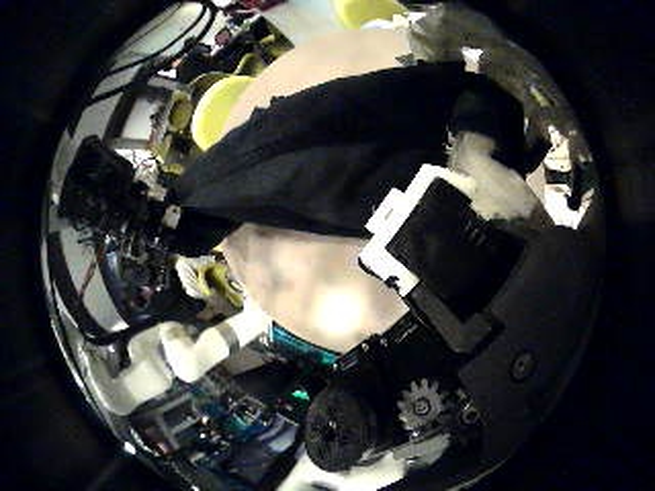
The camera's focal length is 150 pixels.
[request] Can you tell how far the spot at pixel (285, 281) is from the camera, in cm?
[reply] 33.9 centimeters.
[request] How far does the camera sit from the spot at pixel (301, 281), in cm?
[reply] 31.9 centimeters.
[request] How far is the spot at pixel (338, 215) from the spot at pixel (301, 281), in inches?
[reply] 6.2 inches.
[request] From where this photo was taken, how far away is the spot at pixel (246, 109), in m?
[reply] 0.359 meters.
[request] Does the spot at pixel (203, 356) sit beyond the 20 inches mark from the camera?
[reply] No.
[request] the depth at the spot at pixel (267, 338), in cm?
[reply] 47.1 centimeters.
